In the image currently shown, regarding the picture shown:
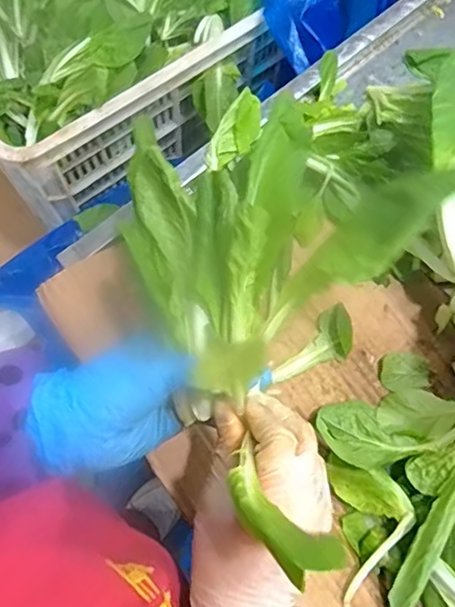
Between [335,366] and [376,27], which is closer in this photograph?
[335,366]

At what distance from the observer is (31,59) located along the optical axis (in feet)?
2.35

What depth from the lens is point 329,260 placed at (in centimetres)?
31.7

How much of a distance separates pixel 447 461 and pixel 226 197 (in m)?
0.24

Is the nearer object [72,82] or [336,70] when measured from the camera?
[336,70]

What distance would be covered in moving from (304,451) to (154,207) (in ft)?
0.57

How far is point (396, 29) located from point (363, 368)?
1.126 ft

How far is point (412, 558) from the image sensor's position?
0.39m

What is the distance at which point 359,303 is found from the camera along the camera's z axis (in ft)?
1.54

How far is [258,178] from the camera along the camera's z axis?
352 mm

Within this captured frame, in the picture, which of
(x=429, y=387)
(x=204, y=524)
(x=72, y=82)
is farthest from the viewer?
(x=72, y=82)

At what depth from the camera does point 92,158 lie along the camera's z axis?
2.402 ft

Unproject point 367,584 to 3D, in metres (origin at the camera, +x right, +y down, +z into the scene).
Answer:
(0.095, 0.189, 0.404)

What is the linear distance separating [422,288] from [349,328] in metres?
0.07

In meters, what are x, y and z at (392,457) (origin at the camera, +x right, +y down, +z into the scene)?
(0.119, 0.109, 0.419)

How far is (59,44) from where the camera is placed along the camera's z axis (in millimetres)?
676

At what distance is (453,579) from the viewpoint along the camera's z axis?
1.309 ft

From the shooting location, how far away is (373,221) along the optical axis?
0.995 feet

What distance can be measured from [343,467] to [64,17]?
2.103ft

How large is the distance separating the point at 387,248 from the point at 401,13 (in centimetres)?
35.3

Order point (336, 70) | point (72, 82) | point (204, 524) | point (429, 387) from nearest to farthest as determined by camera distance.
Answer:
point (204, 524) → point (429, 387) → point (336, 70) → point (72, 82)

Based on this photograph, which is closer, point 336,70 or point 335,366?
point 335,366

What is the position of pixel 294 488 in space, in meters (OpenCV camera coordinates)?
(0.034, 0.093, 0.299)
